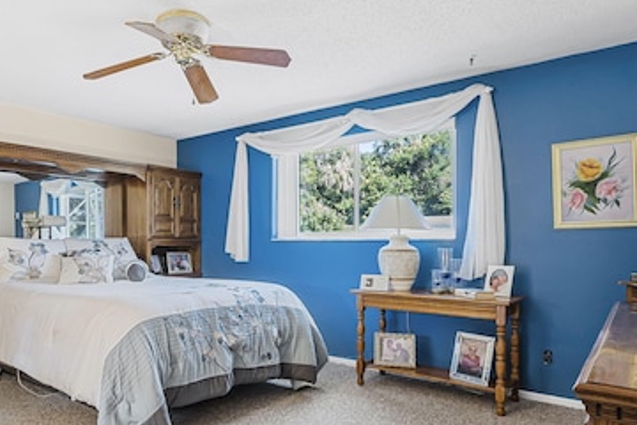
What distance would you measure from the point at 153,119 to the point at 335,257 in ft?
7.11

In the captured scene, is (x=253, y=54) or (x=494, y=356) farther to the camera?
(x=494, y=356)

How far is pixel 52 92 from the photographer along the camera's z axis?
12.6 feet

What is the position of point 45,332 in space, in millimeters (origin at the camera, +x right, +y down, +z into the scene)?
(-1710, 744, 2889)

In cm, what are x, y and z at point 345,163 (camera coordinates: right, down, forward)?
(21, -42, 456)

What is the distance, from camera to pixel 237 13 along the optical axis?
268 centimetres

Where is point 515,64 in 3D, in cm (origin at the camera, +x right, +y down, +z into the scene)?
(129, -98, 367)

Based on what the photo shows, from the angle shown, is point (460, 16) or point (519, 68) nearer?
point (460, 16)

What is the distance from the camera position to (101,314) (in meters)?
2.65

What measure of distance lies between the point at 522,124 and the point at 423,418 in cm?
207

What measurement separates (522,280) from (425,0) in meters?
2.00

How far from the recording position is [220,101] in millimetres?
4233

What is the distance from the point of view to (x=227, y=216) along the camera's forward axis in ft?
17.0

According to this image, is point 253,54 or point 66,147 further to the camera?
point 66,147

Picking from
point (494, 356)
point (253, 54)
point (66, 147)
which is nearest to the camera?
point (253, 54)

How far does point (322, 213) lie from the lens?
4653mm

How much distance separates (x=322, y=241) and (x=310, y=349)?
1.27 metres

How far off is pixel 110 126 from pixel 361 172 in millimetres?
2544

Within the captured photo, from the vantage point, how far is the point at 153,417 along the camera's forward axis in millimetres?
2332

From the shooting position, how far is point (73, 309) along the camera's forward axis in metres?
2.82

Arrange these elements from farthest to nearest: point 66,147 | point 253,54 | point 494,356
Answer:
point 66,147 → point 494,356 → point 253,54

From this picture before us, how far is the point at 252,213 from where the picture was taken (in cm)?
497

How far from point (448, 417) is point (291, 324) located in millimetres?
1148
